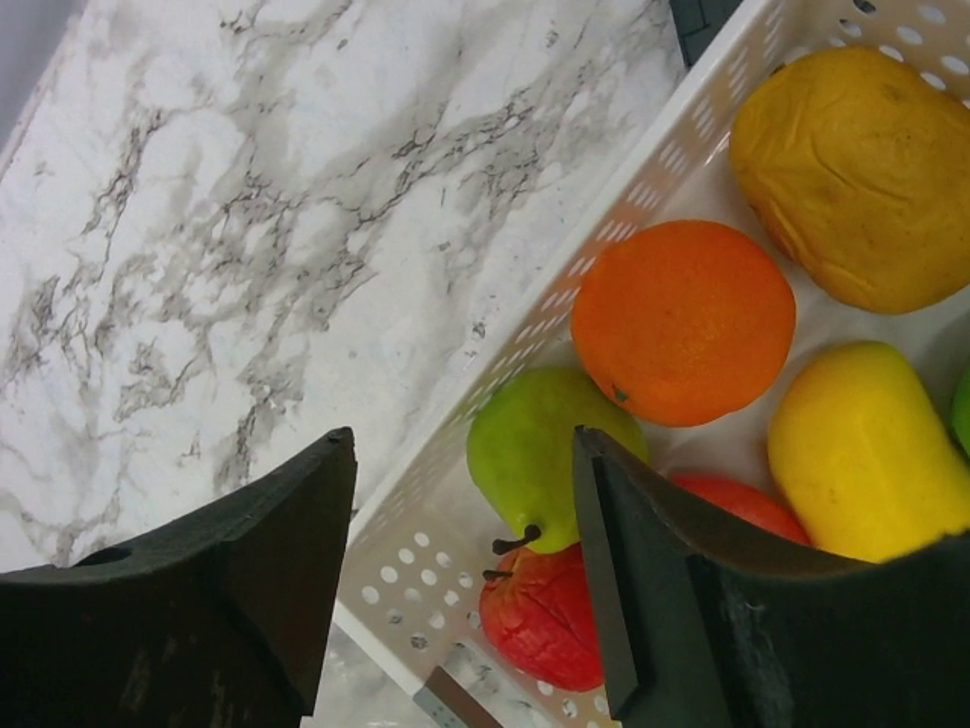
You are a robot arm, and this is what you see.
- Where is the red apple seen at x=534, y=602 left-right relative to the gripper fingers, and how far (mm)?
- right by 24 mm
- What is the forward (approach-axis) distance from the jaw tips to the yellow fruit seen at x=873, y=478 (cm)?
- about 1.4 cm
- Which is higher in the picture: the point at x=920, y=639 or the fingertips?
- the fingertips
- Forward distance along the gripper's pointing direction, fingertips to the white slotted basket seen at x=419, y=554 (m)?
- about 0.038 m
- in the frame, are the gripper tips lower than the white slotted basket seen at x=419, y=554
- nope
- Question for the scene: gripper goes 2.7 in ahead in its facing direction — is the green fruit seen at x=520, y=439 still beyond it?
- nope
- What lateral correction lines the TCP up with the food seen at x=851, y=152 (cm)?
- right by 10.9 cm
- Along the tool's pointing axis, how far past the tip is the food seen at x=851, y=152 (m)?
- about 0.073 m
